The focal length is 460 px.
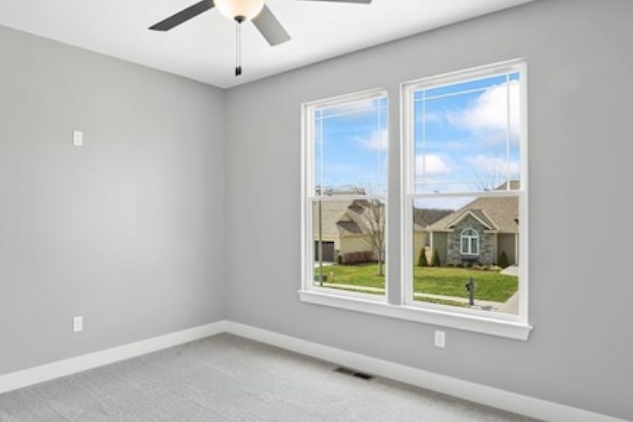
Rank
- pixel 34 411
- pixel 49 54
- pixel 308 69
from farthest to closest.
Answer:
pixel 308 69
pixel 49 54
pixel 34 411

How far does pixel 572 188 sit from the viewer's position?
3.01 meters

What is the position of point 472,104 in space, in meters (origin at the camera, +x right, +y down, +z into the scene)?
(1.12, -0.77, 3.50)

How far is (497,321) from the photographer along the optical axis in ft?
10.6

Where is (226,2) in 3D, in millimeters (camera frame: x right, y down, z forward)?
(-425, -973, 2110)

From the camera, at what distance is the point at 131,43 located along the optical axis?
3525mm

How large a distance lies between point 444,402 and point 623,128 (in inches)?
80.0

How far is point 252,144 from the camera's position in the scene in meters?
4.68

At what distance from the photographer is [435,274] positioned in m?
3.65

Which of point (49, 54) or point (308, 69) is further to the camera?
point (308, 69)

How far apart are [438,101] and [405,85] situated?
0.95 feet

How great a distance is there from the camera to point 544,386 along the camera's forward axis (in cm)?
307

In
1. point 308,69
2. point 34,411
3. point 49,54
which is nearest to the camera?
point 34,411

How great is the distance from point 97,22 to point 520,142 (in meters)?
3.04

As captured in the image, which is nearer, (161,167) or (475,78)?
(475,78)

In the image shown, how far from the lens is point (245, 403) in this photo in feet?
10.2

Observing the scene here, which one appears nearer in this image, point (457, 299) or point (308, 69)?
point (457, 299)

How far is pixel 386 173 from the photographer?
3.88 m

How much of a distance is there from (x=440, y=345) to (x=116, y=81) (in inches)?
134

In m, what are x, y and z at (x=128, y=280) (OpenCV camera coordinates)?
(-1.69, 0.62, 3.96)

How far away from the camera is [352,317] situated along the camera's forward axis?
12.9ft

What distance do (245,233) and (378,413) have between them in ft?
7.57

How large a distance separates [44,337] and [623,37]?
4.36m
